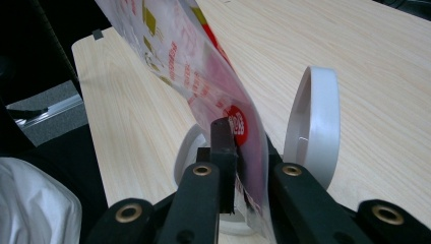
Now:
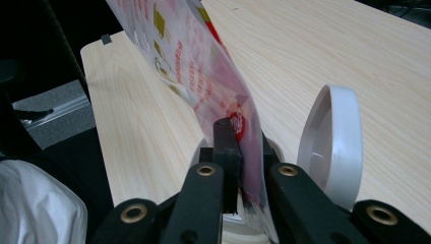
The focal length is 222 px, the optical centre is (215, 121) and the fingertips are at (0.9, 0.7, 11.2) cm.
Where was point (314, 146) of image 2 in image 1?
[301, 131]
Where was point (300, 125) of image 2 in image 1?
[288, 112]
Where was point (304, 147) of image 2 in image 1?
[291, 133]
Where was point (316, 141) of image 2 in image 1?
[303, 126]
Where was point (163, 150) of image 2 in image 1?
[155, 144]
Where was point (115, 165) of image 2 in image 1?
[107, 159]
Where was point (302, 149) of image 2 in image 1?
[289, 135]
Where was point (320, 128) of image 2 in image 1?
[306, 112]
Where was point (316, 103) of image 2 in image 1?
[300, 87]
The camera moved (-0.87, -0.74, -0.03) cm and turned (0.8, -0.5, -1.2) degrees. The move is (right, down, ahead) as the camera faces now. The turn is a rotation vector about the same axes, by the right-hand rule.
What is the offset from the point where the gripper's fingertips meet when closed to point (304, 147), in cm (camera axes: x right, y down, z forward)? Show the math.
Match in image 1: (291, 133)
Lens distortion: small
With the camera's turn undone = (291, 133) rotated by (-0.8, 0.5, 1.2) degrees = (293, 138)
Parallax in x = 293 - 304 = -11 px
Pixels from centre = 293 - 215 = 78 px
Depth = (focal length * move right - pixels from centre * move ahead) / parallax = (222 * (-0.87) - 78 * (-0.03)) / (-11) = (-193.14 - (-2.34)) / (-11) = -190.8 / (-11) = 17.3 cm
Right of the camera = (x - centre x) * depth / focal length = (304 - 215) * 17.3 / 222 = 6.9 cm
Down from the camera = (y - centre y) * depth / focal length = (147 - 121) * 17.3 / 222 = 2.0 cm
Offset = (right, down, depth) - fingertips = (6.9, 2.0, 17.3) - (0.9, 0.7, 11.2) = (6.0, 1.3, 6.1) cm
Between the fingers? no
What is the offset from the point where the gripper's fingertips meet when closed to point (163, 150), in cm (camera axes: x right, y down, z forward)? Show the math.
Match in image 1: (155, 144)
Lens distortion: small
With the camera's turn undone = (155, 144) rotated by (-0.8, 0.5, 1.2) degrees = (156, 146)
Parallax in x = 156 - 163 = -7 px, too small to triangulate
Estimated depth ~ 31.9 cm
Right of the camera = (x - centre x) * depth / focal length = (163 - 215) * 31.9 / 222 = -7.5 cm
Down from the camera = (y - centre y) * depth / focal length = (150 - 121) * 31.9 / 222 = 4.2 cm
Offset = (right, down, depth) - fingertips = (-7.5, 4.2, 31.9) - (0.9, 0.7, 11.2) = (-8.4, 3.5, 20.7) cm
Between the fingers? no
